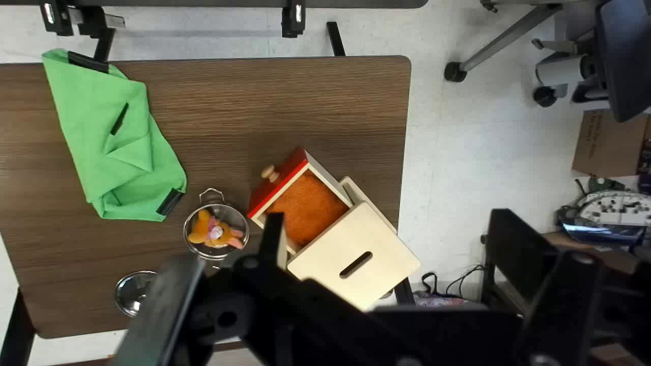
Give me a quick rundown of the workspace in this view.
A brown wood-grain table holds a green cloth, a metal pot with a plush toy in it, a shiny round metal item and a wooden box with an open drawer. Dark gripper parts cover the lower part of the view. The floor is pale, with wheeled furniture legs, a cardboard box and some clutter off to the right.

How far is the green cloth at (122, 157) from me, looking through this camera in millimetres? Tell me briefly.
The camera is 518 mm from the green cloth at (122, 157).

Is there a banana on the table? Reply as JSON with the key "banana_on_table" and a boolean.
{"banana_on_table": false}

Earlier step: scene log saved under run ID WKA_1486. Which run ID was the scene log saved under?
The scene log was saved under run ID WKA_1486.

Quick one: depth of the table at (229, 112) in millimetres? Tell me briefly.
Depth: 541 mm.

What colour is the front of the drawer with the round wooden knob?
The drawer front is red.

